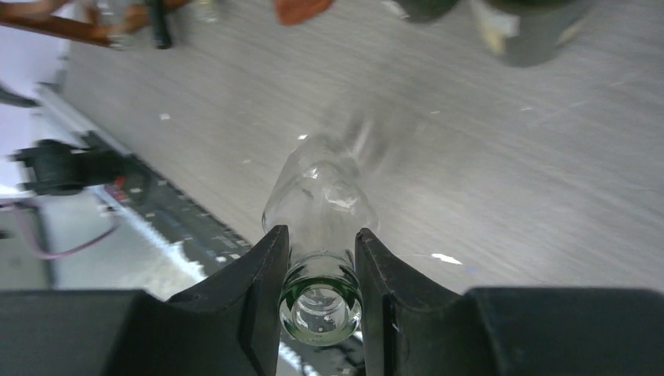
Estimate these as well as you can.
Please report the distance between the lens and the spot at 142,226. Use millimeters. 650 mm
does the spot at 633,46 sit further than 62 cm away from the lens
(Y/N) N
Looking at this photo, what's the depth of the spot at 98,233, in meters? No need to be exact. 0.73 m
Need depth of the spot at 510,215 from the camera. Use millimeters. 353 mm
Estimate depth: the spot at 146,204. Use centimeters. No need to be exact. 63 cm
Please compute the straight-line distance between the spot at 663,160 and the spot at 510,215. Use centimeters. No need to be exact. 13 cm
